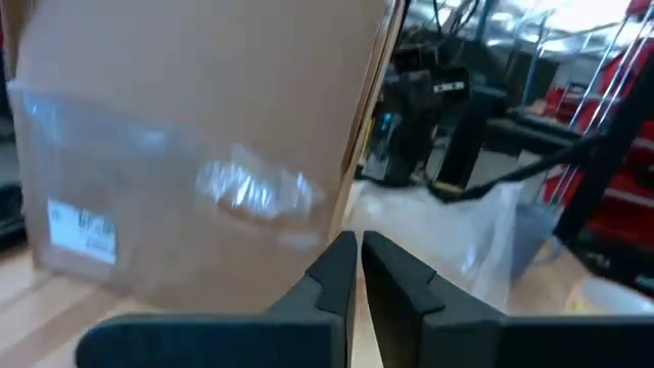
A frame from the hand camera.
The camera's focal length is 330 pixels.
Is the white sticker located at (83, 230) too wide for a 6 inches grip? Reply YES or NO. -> NO
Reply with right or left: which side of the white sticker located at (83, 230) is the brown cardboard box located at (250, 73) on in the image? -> right
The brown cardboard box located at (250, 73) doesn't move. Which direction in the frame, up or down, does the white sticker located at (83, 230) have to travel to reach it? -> up
